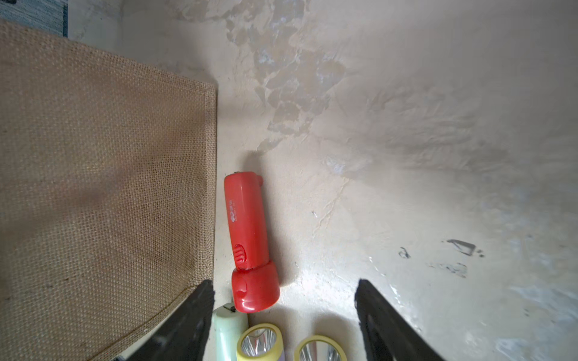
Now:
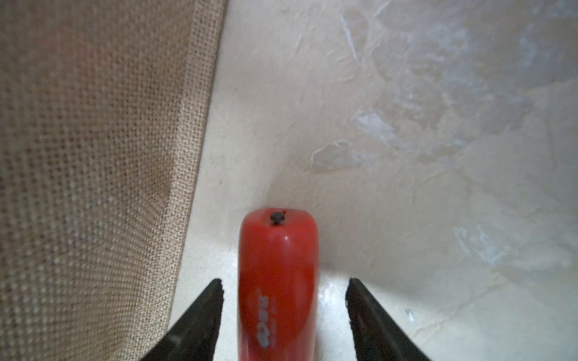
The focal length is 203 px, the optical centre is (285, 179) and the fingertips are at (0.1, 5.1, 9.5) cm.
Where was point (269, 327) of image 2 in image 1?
[233, 212]
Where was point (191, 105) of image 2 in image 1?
[209, 143]
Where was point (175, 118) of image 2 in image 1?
[204, 150]
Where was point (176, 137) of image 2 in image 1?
[205, 158]
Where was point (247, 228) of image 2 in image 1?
[225, 179]
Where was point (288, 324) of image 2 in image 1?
[240, 210]
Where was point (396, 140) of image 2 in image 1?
[285, 130]
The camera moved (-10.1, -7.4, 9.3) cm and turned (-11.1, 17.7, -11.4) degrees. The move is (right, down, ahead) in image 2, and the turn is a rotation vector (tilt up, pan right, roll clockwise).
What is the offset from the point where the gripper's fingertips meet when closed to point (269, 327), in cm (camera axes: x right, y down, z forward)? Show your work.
Match in image 1: (233, 212)
Lens distortion: small
Corrected for the turn = (233, 212) rotated by (11.1, -17.7, 11.4) degrees = (156, 155)
Shift in y = 155 - 327 = -172 px
Pixels from centre = 155 - 179 = -24 px
Depth = (focal length * move down - pixels from centre * move ahead) / shift = (203 * (-7.4) - (-24) * 9.3) / (-172) = (-1502.2 - (-223.2)) / (-172) = -1279 / (-172) = 7.4 cm
Right of the camera ≈ -0.6 cm
Down from the camera ≈ 5.1 cm
From the fingertips = (right, down, depth) - fingertips = (-0.6, 5.1, 7.4) - (0.1, 5.1, 9.5) = (-0.7, 0.0, -2.1) cm
Would the fingertips close on that exact spot? yes
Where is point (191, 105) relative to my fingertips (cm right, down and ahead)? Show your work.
Match in image 1: (209, 143)
Lens distortion: small
Corrected for the turn = (209, 143) rotated by (11.1, -17.7, 11.4) degrees = (133, 63)
Shift in x = 133 - 191 = -58 px
Pixels from centre = 133 - 285 = -152 px
Depth = (focal length * move right - pixels from centre * move ahead) / shift = (203 * (-10.1) - (-152) * 9.3) / (-58) = (-2050.3 - (-1413.6)) / (-58) = -636.7 / (-58) = 11.0 cm
Right of the camera ≈ -5.1 cm
Down from the camera ≈ -3.7 cm
From the fingertips = (right, down, depth) - fingertips = (-5.1, -3.7, 11.0) - (0.1, 5.1, 9.5) = (-5.2, -8.8, 1.5) cm
Would the fingertips close on that exact spot? no
